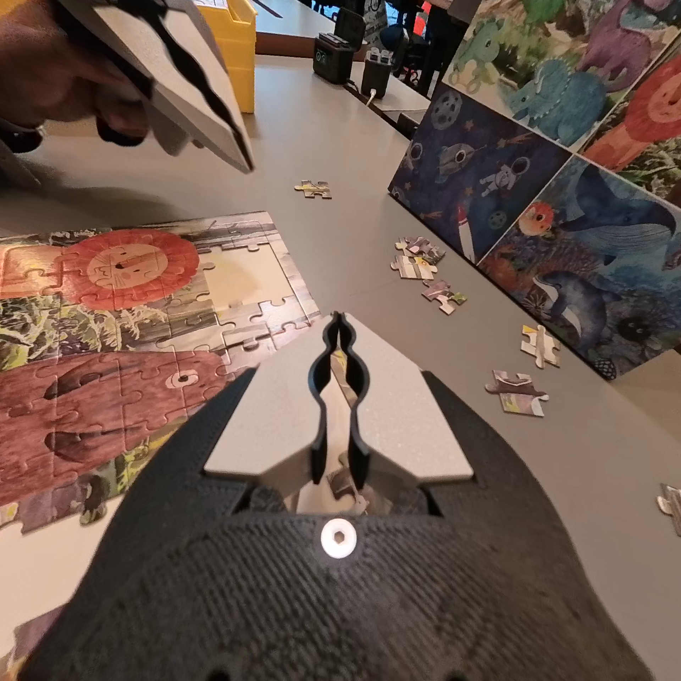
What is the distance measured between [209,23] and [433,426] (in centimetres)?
49.7

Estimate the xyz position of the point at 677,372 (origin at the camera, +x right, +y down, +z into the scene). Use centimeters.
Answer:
(30.6, 2.9, 25.9)

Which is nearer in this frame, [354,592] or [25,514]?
[354,592]

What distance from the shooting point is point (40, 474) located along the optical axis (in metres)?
0.142

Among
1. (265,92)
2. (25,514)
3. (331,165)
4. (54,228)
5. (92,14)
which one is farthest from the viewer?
(265,92)

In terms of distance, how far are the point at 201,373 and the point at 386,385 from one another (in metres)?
0.143

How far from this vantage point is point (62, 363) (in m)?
0.174

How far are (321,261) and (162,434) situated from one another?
18.4 centimetres

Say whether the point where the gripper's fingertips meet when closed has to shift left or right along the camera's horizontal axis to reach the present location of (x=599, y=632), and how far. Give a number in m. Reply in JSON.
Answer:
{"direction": "right", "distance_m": 0.039}

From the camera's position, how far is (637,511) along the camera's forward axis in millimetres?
182

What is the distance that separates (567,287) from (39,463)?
0.379 meters

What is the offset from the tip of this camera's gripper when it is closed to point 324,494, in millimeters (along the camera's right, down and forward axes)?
(-9, 100, 6)

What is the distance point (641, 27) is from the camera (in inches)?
7.48

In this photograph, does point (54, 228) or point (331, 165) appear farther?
point (331, 165)

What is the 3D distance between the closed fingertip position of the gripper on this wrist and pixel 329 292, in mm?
98

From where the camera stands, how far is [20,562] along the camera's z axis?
0.406 feet

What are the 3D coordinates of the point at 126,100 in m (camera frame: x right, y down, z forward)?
(-0.162, -0.181, 0.215)

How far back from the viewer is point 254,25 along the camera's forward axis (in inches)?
13.55

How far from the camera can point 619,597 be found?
0.503ft

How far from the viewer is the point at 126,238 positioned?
0.240 meters

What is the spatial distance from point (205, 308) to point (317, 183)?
220 millimetres

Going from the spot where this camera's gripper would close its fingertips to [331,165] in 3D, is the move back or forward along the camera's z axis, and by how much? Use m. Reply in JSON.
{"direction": "forward", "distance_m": 0.221}

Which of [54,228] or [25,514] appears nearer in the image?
[25,514]

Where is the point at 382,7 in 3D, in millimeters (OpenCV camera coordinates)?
(328, -2620, 2247)

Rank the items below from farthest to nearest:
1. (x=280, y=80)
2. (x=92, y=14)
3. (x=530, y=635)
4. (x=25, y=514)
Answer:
(x=280, y=80) > (x=92, y=14) > (x=25, y=514) > (x=530, y=635)

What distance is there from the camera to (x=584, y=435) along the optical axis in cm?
20.8

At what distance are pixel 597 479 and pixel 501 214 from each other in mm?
228
